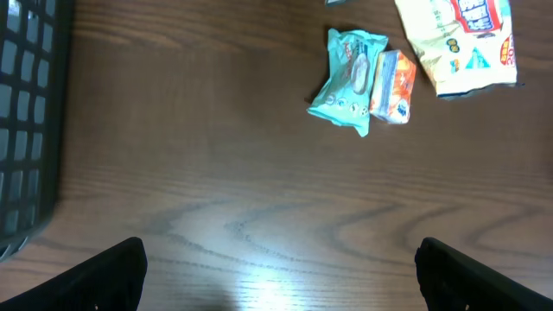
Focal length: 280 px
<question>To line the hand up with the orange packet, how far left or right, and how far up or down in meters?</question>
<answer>0.130 m right and 0.022 m up in the tool frame.</answer>
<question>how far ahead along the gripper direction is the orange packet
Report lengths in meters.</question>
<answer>0.248 m.</answer>
